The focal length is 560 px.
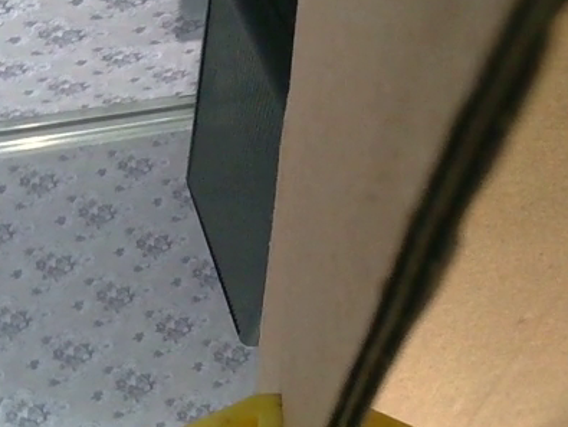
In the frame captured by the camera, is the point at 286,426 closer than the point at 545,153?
Yes

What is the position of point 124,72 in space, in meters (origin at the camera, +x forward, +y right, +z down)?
(0.698, -0.200, -0.176)

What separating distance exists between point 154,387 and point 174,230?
0.210 metres

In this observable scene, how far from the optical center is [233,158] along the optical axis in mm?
431

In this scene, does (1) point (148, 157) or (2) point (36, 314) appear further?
(1) point (148, 157)

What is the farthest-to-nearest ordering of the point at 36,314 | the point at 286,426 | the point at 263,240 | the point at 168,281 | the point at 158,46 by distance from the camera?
the point at 168,281, the point at 36,314, the point at 158,46, the point at 263,240, the point at 286,426

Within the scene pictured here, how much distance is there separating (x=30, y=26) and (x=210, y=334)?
1.419 feet

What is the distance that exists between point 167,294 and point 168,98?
276 millimetres

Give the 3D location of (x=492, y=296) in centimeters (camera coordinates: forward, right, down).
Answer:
(16.2, 6.0, 2.4)

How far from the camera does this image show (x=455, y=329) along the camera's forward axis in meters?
0.169

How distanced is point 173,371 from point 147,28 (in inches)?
16.81

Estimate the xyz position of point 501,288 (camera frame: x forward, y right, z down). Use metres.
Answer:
(0.161, 0.062, 0.021)

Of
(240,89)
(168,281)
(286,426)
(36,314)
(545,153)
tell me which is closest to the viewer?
(286,426)

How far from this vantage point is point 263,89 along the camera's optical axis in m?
0.339

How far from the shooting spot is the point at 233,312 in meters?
0.546

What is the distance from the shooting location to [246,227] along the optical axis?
1.444 feet

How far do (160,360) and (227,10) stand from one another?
1.645ft

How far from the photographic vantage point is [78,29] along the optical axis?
0.587 m

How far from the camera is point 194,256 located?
781 mm

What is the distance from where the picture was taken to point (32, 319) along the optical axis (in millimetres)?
702

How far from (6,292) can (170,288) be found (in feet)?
0.669

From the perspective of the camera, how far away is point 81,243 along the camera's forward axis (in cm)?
74.4

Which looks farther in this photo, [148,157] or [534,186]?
[148,157]
